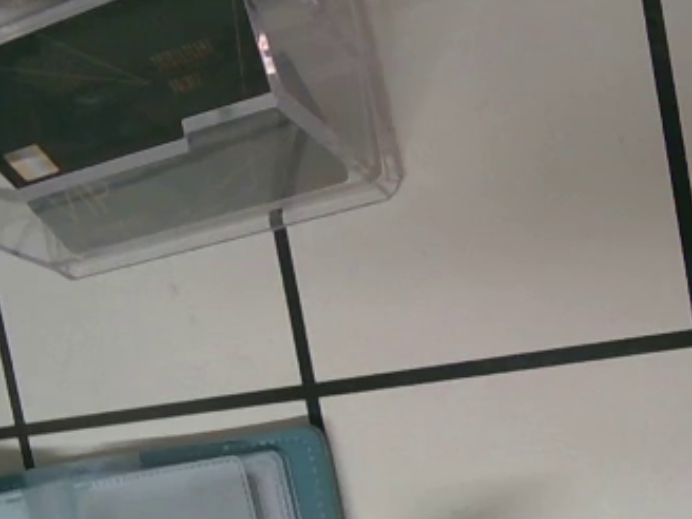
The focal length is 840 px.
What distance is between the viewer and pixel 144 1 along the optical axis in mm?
180

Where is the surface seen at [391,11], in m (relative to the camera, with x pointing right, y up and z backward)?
(0.011, 0.058, -0.204)

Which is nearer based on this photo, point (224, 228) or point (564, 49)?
point (564, 49)

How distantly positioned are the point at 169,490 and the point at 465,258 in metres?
0.102

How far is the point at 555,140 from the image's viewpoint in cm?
18.7

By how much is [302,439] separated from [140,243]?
0.071 m

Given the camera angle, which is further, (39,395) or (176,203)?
(39,395)

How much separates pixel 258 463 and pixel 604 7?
0.456 ft

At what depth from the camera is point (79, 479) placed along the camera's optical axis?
244 millimetres

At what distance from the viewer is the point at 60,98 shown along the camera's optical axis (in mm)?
202

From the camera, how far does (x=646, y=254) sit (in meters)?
0.178

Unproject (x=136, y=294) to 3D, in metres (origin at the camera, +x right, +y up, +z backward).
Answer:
(-0.057, -0.010, -0.241)

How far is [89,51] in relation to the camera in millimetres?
192

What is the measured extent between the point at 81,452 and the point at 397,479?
100 mm

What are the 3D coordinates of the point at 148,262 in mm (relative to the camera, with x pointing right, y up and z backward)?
(-53, -1, -238)

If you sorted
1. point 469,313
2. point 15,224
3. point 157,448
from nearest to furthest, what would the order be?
1. point 469,313
2. point 15,224
3. point 157,448

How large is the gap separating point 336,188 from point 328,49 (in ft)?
0.108

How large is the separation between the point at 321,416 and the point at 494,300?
0.184ft

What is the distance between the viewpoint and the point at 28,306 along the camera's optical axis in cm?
25.8

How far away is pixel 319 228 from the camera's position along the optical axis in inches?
8.46

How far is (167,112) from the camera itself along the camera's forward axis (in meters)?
0.199

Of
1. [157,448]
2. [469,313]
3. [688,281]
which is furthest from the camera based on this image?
[157,448]

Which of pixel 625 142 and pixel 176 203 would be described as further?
pixel 176 203
